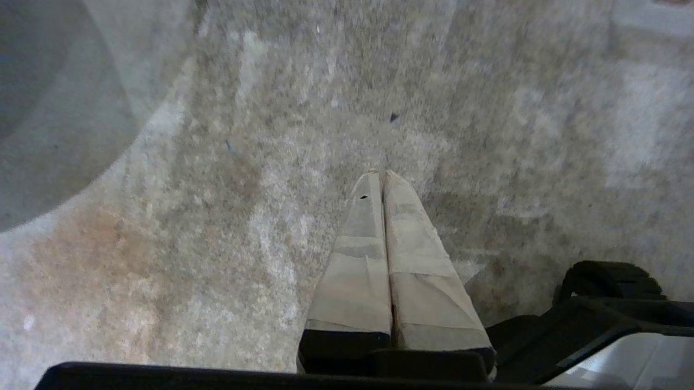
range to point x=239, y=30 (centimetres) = 51
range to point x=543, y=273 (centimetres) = 54
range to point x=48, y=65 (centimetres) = 53
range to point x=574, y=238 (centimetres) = 53
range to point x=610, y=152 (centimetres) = 51
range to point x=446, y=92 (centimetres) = 51
